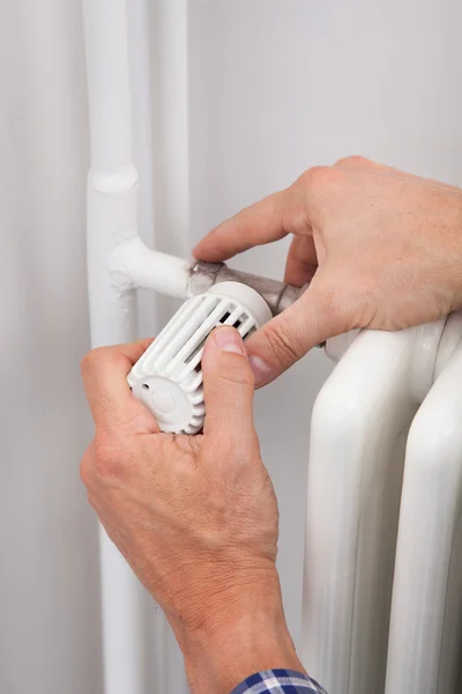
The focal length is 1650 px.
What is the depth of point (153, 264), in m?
0.913
